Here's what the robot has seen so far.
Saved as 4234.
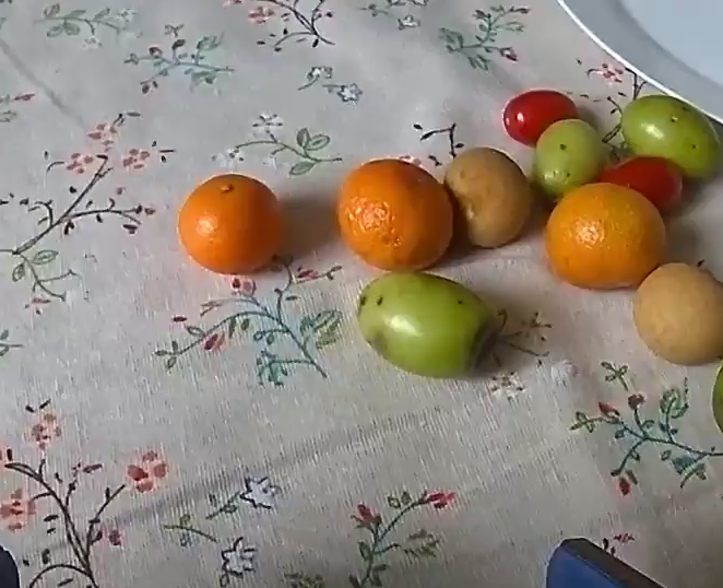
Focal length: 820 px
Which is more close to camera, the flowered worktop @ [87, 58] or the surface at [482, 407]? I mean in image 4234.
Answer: The surface at [482, 407].
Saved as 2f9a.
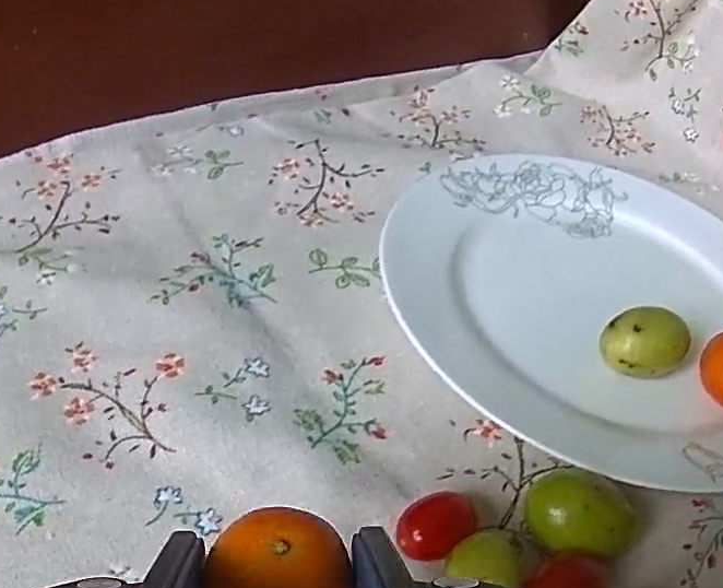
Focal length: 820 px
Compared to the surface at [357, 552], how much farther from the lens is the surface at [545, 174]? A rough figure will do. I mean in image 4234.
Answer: 58 millimetres.
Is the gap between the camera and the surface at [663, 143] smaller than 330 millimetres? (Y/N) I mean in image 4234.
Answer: Y.
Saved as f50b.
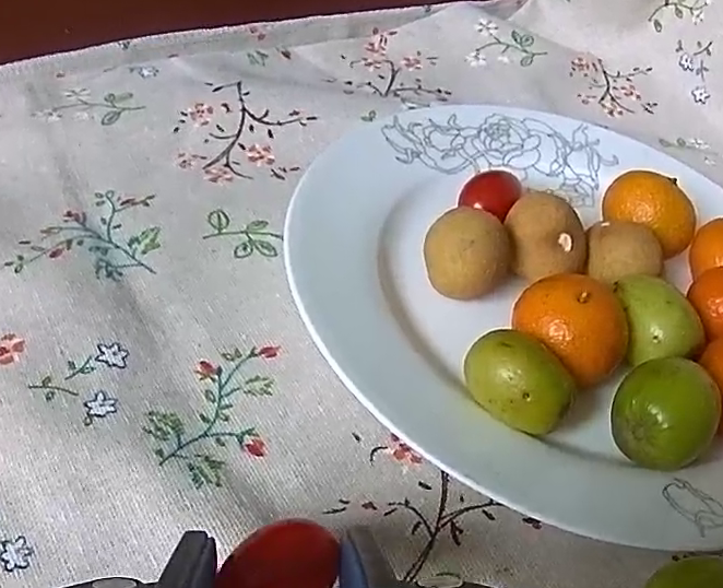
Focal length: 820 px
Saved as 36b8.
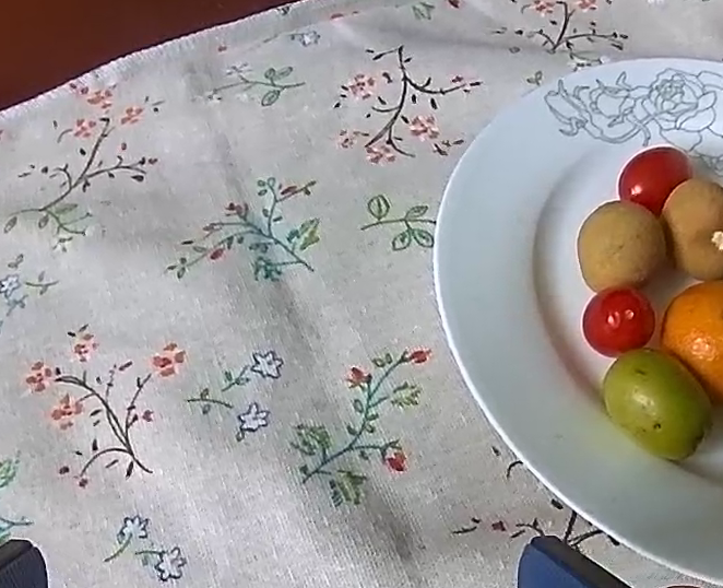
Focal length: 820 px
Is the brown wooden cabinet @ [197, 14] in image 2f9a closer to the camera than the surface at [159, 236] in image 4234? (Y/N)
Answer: N.
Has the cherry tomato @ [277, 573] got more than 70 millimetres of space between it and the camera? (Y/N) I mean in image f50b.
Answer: Y.
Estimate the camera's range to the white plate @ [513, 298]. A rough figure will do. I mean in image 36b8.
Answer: 232 millimetres.
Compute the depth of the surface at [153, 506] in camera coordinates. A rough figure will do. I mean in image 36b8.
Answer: 212 millimetres.
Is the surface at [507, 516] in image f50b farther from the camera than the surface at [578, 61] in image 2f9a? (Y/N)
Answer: N.
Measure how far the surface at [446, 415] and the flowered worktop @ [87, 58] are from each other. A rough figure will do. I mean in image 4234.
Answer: 201 millimetres.
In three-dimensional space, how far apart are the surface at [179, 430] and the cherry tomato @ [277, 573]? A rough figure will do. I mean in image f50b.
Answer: 69 millimetres.
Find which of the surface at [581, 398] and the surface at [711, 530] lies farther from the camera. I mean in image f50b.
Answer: The surface at [581, 398].
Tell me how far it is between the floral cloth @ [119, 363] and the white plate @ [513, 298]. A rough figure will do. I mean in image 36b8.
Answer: 120 millimetres.
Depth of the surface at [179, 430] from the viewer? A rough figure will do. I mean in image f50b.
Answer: 204 millimetres.
